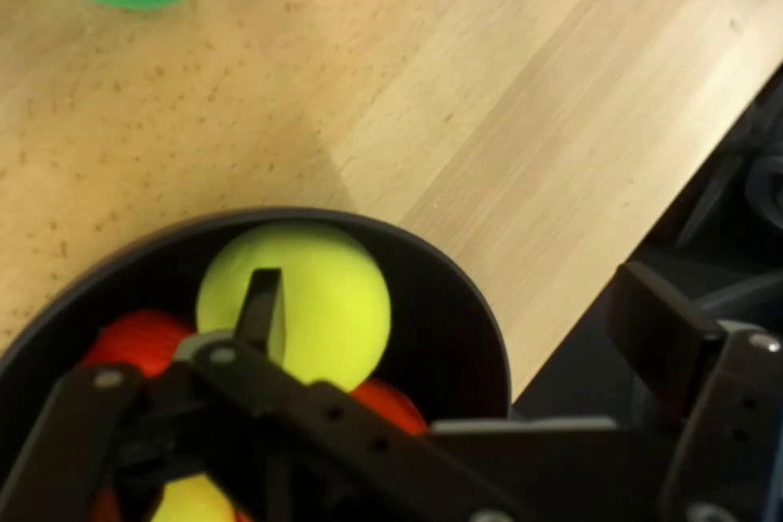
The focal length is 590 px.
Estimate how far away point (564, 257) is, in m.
0.289
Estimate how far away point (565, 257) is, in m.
0.289
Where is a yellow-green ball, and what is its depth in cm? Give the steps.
Pixel: (335, 297)
Endpoints: (217, 254), (386, 338)
Size in pixels = √((386 − 217)² + (338 − 254)²) = 189 px
Real size ≈ 5.6 cm
Distance = focal length × real size ÷ size in pixels = 590 × 5.6 ÷ 189 = 17.5 cm
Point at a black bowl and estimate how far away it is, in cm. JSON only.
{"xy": [442, 364], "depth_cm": 22.8}
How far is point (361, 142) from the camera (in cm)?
22.4
